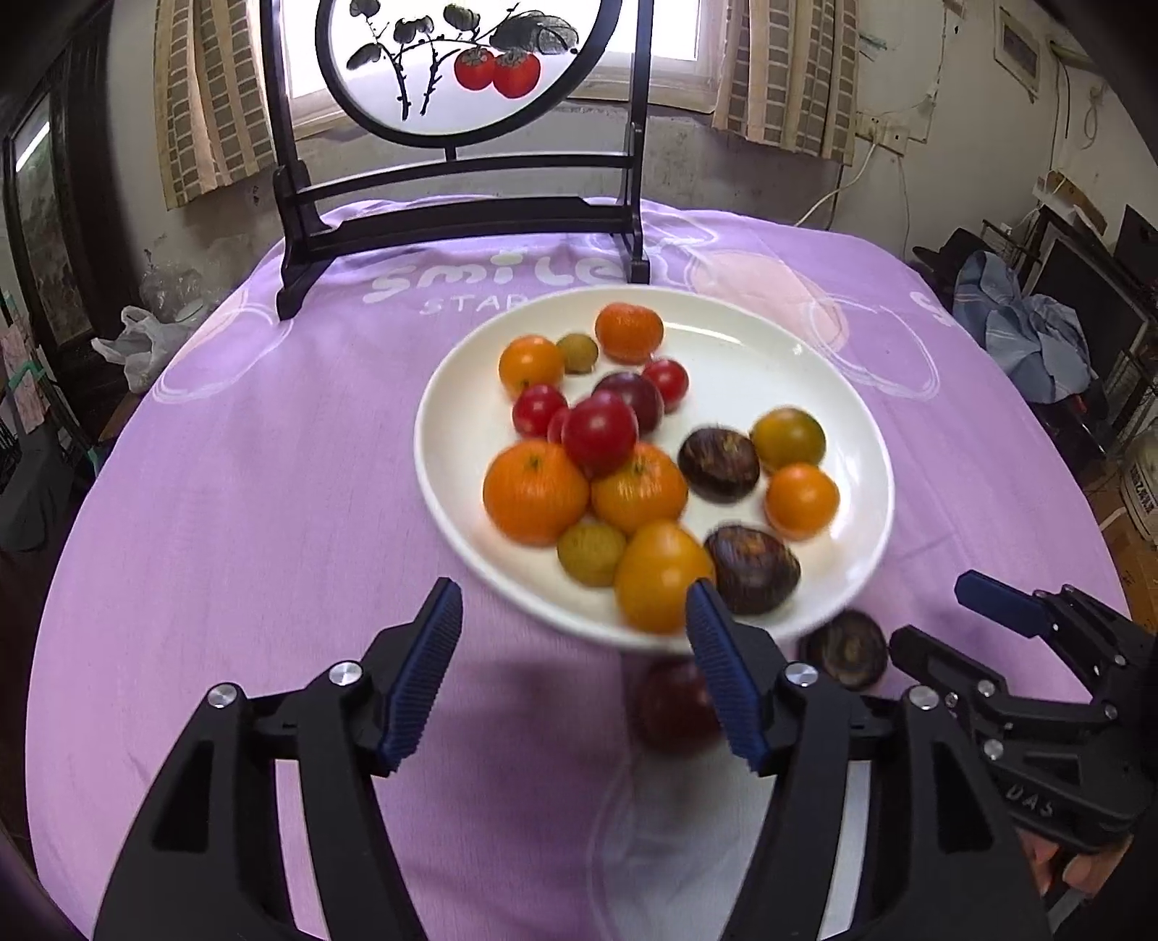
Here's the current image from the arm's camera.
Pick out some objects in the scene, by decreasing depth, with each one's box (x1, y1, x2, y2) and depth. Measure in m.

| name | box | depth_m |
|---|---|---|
| white plate | [414, 285, 895, 654] | 0.282 |
| yellow-orange tomato | [595, 303, 664, 365] | 0.262 |
| red cherry tomato | [641, 359, 689, 413] | 0.239 |
| yellow-orange tomato | [499, 335, 565, 400] | 0.234 |
| red cherry tomato | [512, 384, 567, 438] | 0.219 |
| dark brown mushroom | [677, 427, 761, 503] | 0.202 |
| yellow-orange tomato | [765, 463, 840, 541] | 0.183 |
| yellow-orange tomato | [591, 442, 688, 536] | 0.180 |
| yellow-orange tomato | [483, 439, 589, 547] | 0.175 |
| red cherry tomato | [562, 392, 638, 478] | 0.173 |
| dark brown mushroom | [704, 524, 800, 615] | 0.160 |
| yellow-orange tomato | [614, 520, 716, 634] | 0.145 |

